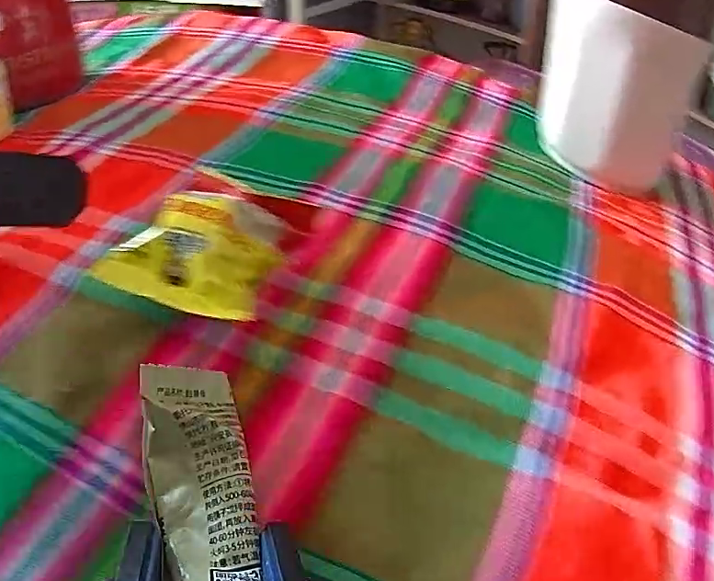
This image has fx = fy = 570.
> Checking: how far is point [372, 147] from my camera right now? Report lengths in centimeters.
26.3 cm.
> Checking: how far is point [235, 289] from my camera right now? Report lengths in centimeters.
15.3 cm.
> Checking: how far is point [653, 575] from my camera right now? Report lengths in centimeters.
12.1 cm.
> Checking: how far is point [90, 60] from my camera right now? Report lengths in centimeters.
35.3 cm.
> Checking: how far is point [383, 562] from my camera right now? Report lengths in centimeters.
11.8 cm.
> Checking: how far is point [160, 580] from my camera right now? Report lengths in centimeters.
9.3 cm.
